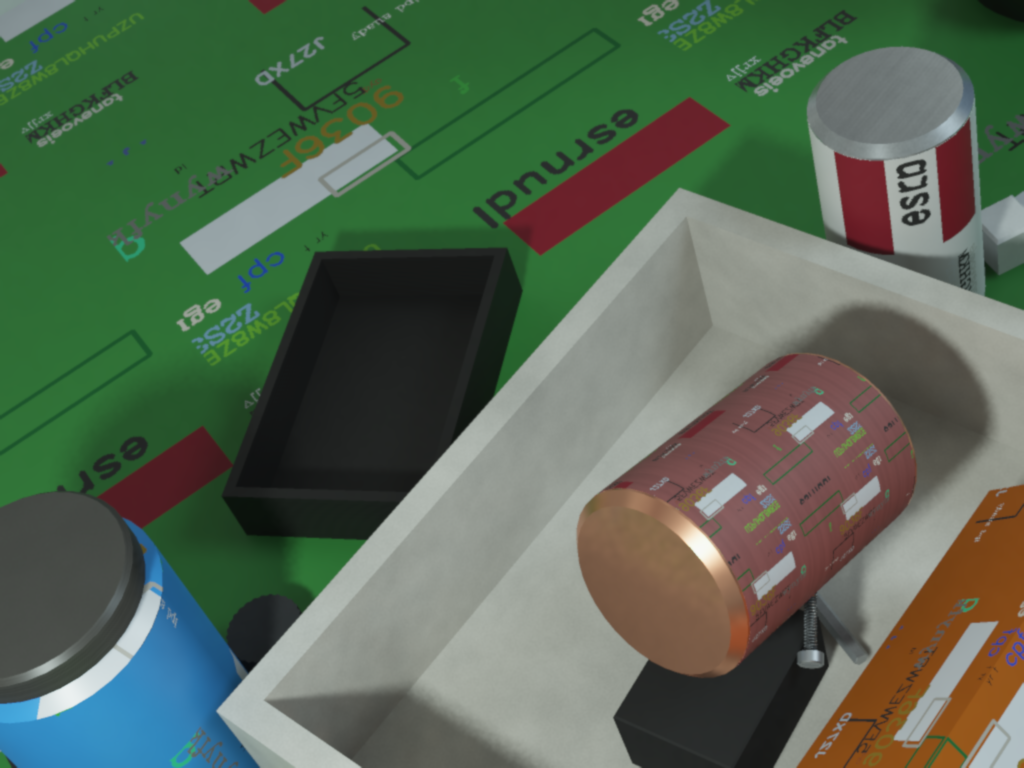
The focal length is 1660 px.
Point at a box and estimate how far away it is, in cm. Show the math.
Position in the image: (722, 708)
Edges: (623, 742), (823, 675)
Size in pixels = sqrt((823 - 623)^2 + (742 - 675)^2) = 211 px
Actual size: about 8.2 cm
Depth = focal length * actual size / size in pixels = 1660 * 8.2 / 211 = 64.5 cm
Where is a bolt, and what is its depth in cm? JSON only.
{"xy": [810, 637], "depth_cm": 60.7}
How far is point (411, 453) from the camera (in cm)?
76.7
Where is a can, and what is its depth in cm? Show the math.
Position in the image: (745, 513)
Edges: (613, 628), (875, 387)
Size in pixels = sqrt((875 - 613)^2 + (628 - 387)^2) = 356 px
Actual size: about 12.6 cm
Depth = focal length * actual size / size in pixels = 1660 * 12.6 / 356 = 58.8 cm
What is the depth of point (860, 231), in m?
0.686
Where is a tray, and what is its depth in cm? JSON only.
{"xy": [371, 386], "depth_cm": 80.0}
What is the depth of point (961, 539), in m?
0.603
